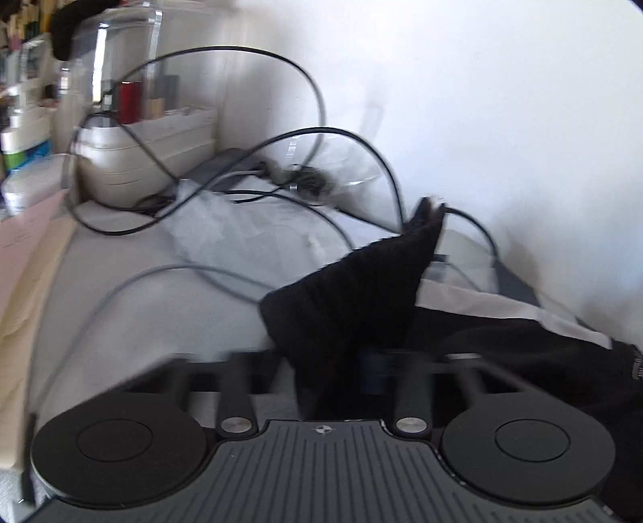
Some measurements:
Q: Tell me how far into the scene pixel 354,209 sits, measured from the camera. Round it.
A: 38 cm
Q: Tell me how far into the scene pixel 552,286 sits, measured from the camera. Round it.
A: 33 cm
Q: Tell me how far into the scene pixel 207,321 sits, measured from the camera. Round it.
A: 19 cm
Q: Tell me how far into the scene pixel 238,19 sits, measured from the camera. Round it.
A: 28 cm
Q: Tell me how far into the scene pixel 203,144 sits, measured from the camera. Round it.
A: 37 cm
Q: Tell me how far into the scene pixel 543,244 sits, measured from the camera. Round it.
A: 31 cm
